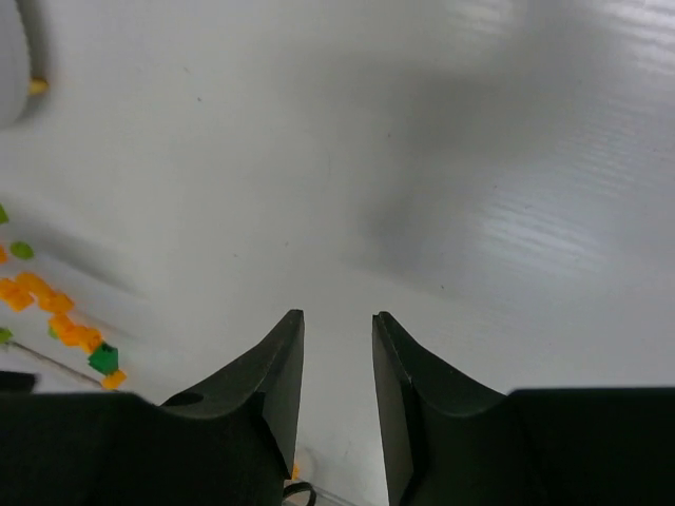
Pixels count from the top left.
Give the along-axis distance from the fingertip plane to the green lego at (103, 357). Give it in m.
0.100
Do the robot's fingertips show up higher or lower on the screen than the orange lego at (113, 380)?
Higher.
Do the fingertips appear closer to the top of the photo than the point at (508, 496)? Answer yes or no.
Yes.
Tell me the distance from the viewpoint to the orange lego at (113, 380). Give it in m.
0.400
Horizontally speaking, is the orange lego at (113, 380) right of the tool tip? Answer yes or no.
No.
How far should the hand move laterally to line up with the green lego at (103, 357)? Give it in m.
0.218 to the left
